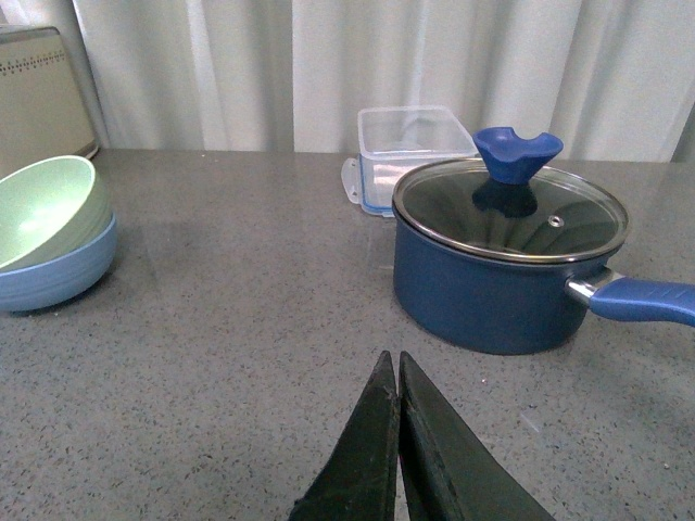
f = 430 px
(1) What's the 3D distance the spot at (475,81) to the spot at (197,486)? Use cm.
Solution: 61.6 cm
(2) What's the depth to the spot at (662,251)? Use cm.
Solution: I'd estimate 43.9 cm.
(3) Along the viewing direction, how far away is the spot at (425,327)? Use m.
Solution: Around 0.330 m.
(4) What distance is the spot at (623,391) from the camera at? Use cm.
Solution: Close to 28.1 cm.
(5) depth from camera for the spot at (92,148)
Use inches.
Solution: 26.2 in or so.
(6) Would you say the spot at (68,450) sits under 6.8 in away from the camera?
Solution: no
